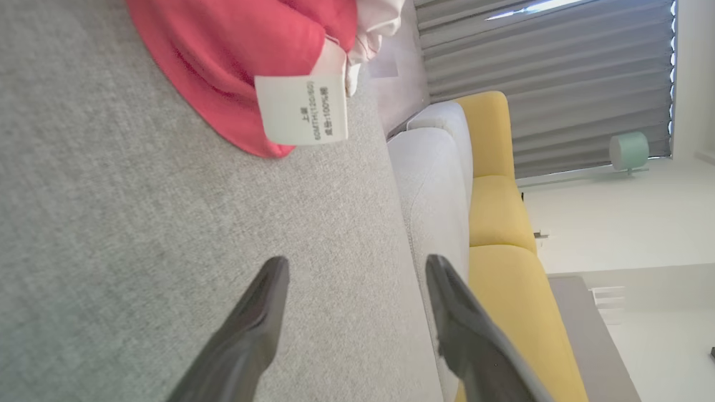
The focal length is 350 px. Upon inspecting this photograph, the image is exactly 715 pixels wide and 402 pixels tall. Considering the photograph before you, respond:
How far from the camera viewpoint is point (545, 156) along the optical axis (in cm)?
348.9

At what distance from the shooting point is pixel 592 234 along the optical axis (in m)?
2.17

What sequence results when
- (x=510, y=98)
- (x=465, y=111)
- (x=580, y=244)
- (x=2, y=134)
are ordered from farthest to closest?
1. (x=510, y=98)
2. (x=465, y=111)
3. (x=580, y=244)
4. (x=2, y=134)

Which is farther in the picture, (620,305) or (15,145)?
(620,305)

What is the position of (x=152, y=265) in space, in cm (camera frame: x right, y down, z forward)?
(-6.9, 2.1, 11.4)

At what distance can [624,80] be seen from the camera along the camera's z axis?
3.13 m

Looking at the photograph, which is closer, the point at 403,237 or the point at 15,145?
the point at 15,145

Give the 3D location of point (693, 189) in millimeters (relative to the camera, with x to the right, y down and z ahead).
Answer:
(2409, -86, 2446)

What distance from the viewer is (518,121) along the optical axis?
345.9cm

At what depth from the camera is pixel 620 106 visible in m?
3.19

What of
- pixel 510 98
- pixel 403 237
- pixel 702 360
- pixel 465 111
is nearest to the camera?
pixel 403 237

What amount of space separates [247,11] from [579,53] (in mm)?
3834

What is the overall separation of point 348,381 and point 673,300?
2.25 m

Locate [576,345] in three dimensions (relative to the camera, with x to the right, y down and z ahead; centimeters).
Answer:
(90.3, 59.4, 136.6)

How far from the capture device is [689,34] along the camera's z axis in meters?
2.89

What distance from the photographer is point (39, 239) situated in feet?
0.29

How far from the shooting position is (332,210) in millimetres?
235

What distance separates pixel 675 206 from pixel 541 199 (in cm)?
88.2

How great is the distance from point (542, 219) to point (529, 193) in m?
0.63

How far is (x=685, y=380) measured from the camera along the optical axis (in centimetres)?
134.2

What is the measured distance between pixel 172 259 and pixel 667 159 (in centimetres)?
420.8

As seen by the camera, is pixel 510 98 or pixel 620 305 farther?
pixel 510 98

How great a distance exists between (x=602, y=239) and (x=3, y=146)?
255.9 centimetres
